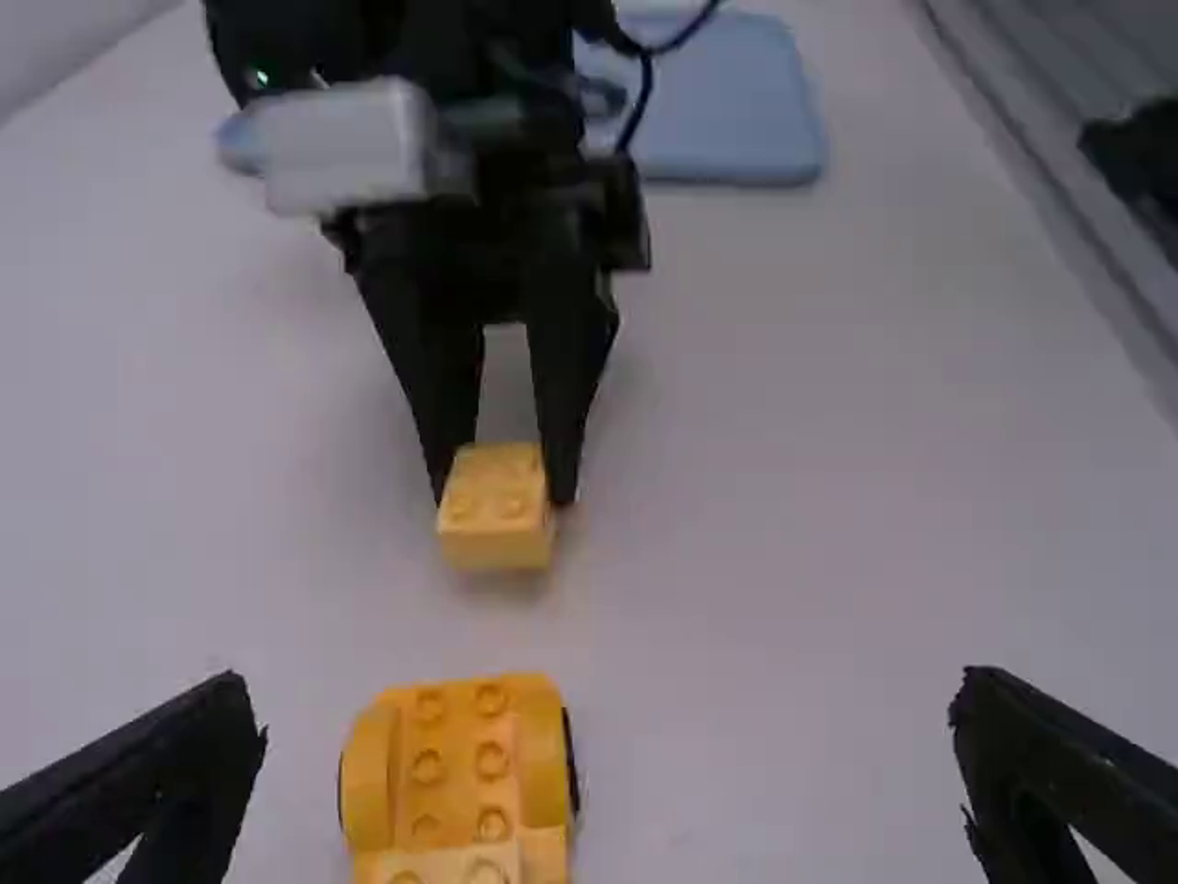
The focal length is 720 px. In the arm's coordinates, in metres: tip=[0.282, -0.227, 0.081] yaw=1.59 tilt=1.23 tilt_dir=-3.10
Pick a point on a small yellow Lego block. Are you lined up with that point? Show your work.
Small yellow Lego block: pixel (497, 525)
Where the gripper would land, going straight down: below the image
Gap right in the image ≈ -0.037 m
Gap up in the image ≈ 0.094 m
Image right, in the arm's axes = (cos(yaw), sin(yaw)) = (cos(1.59), sin(1.59)) = (-0.019, 1.000)
Image up, in the arm's axes = (-sin(yaw), cos(yaw)) = (-1.000, -0.019)
Move = gap right × image right + gap up × image up = -0.037 × (-0.019, 1.000) + 0.094 × (-1.000, -0.019) = (-0.093, -0.039) m
Goal = tip + move = (0.282, -0.227) + (-0.093, -0.039) = (0.189, -0.266) m
Distance to move = √((-0.093)² + (-0.039)²) = 0.101 m
Lined up (within 0.02 m)? 0.101 ≥ 0.02, so no
